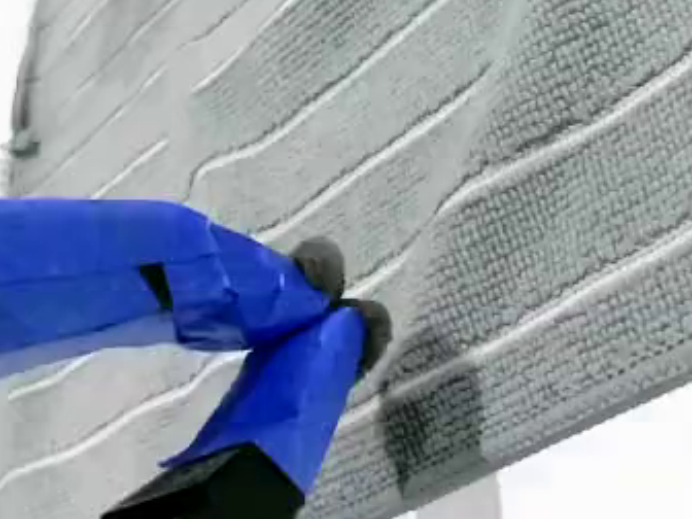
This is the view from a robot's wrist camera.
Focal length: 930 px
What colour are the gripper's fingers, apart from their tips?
Bright blue

Who's farther from the camera here, pixel column 132, row 7 or the towel located at column 627, row 62?
Pixel column 132, row 7

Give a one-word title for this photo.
Gripping

Give me the difference in range between pixel column 472, row 429 and pixel column 686, row 421, the first being farther. Report lengths in inches. A rough figure will do.
1in

If I'm looking through this camera, how far away is pixel column 452, row 320? Report lengths in inches. A rough figure will do.
6in

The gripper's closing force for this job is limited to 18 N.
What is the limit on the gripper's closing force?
18 N

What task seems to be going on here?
The gripper seems to be handling a piece of ridged, textured cloth.

